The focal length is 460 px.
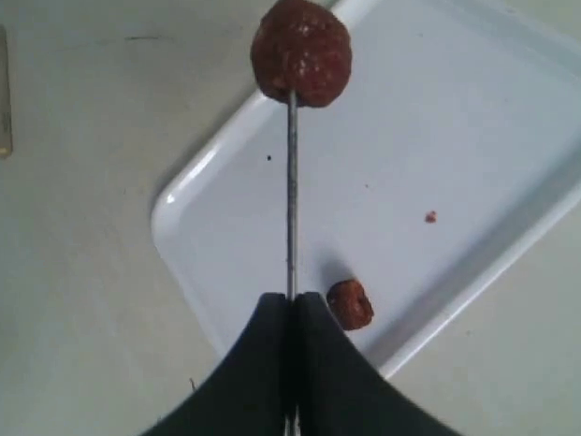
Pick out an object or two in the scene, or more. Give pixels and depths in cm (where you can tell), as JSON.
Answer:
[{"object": "metal skewer", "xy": [292, 189]}, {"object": "white tray", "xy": [476, 132], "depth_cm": 25.3}]

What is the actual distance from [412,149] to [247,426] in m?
0.227

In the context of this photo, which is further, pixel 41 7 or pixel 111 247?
pixel 41 7

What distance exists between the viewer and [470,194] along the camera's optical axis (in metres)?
0.247

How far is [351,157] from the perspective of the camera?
283mm

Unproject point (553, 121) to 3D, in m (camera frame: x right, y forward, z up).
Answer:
(0.134, 0.237, 0.050)

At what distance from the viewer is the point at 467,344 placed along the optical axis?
9.05 inches

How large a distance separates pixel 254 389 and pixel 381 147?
221 mm

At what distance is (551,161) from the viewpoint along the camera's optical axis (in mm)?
233

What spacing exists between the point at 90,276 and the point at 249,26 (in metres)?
0.230

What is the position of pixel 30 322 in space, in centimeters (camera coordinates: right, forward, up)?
(-21.0, 37.9, -8.4)

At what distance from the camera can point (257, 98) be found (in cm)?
31.9

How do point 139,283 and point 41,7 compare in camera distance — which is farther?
point 41,7

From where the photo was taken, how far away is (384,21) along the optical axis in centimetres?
29.8

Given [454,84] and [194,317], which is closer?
[454,84]

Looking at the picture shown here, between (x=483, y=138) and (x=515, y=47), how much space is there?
0.182ft

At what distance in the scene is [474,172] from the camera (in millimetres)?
248

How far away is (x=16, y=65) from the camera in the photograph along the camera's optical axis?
494 mm
